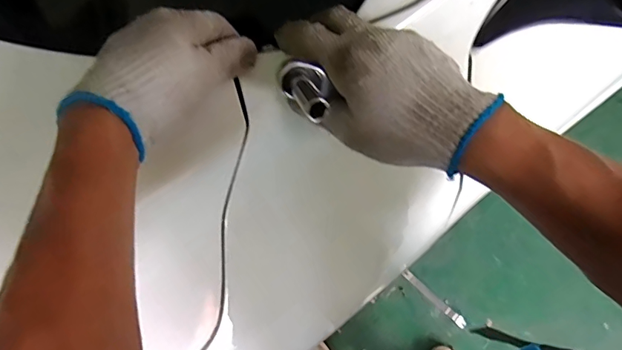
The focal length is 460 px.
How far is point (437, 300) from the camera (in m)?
1.374
